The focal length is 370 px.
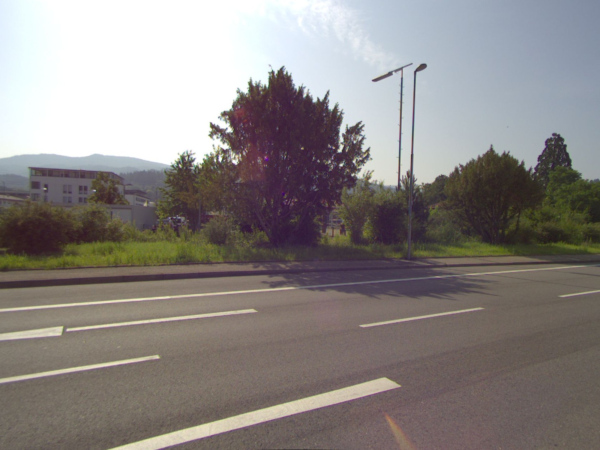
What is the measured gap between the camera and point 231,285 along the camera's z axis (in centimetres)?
922

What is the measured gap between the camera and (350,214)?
20.2 m

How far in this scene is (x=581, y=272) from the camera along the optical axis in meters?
13.3

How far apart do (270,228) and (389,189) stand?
8.22 meters

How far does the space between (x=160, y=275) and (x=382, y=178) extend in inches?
691

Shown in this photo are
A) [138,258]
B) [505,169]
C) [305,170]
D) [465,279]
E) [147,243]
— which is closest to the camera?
[465,279]

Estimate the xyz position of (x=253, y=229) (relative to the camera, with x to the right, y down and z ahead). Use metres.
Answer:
(-2.70, 0.24, 21.56)

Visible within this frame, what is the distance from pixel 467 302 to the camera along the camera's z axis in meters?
7.60

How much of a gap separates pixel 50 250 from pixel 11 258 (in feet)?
6.60

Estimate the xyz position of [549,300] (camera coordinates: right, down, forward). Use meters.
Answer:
(5.44, 1.57, 8.01)

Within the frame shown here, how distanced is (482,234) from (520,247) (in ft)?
12.9

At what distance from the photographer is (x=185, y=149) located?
114 feet

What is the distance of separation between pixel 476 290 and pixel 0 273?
11807mm

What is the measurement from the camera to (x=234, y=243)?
54.8 feet

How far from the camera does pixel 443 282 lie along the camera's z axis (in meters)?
10.2

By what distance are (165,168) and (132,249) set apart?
22.8m

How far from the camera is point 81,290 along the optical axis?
27.2 ft

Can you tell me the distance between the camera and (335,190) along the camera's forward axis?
1830cm

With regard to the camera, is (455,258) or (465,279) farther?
(455,258)

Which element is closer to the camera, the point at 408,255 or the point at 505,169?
the point at 408,255

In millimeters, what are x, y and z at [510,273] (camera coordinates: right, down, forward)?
(7199, 1593, 12585)

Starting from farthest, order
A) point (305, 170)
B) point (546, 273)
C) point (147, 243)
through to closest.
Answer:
point (305, 170)
point (147, 243)
point (546, 273)

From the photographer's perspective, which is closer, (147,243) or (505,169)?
(147,243)
